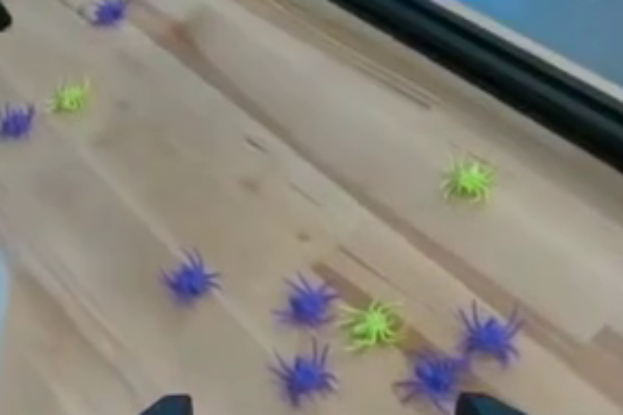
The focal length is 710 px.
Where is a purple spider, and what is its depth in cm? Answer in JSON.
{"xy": [304, 376], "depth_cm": 32.0}
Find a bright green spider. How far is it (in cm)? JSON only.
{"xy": [372, 324], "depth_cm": 32.6}
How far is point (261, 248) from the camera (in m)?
0.361
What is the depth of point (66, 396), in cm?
34.2
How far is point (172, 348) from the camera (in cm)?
34.3
